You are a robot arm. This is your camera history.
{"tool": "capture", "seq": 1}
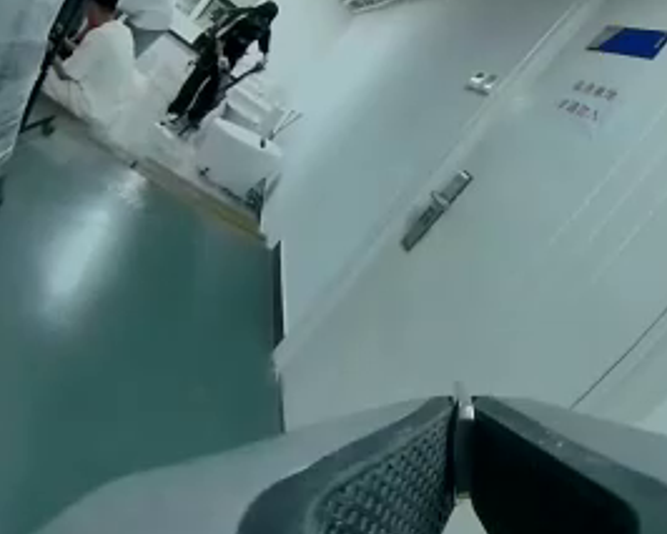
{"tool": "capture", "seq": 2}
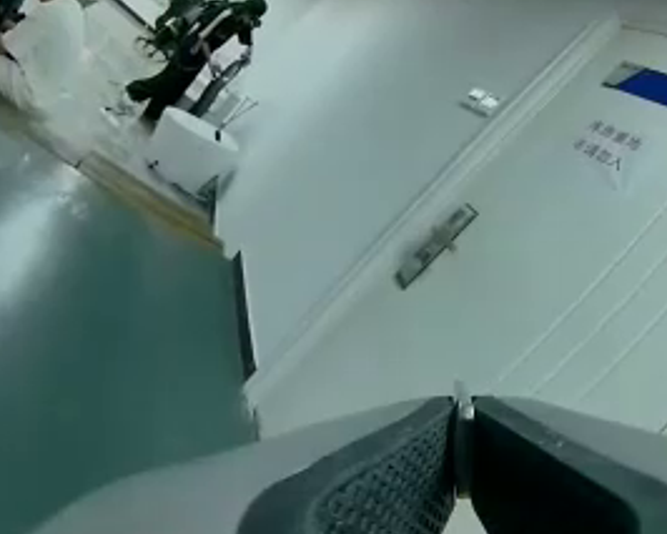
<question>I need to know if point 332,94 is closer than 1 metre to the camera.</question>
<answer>nope</answer>
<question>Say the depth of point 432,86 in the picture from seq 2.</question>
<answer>1.60 metres</answer>
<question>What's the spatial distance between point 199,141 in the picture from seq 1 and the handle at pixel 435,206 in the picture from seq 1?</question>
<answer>3.19 metres</answer>
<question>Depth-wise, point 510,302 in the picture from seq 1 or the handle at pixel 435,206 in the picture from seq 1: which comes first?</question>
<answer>point 510,302 in the picture from seq 1</answer>
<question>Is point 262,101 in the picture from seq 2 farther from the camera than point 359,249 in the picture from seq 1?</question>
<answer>yep</answer>
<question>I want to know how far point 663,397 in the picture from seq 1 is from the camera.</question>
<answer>0.46 metres</answer>
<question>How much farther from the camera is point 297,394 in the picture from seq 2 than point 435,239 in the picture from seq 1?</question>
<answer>0.21 metres</answer>
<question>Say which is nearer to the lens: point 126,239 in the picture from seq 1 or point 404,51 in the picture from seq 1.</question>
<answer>point 126,239 in the picture from seq 1</answer>
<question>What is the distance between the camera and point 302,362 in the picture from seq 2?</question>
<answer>1.43 metres</answer>
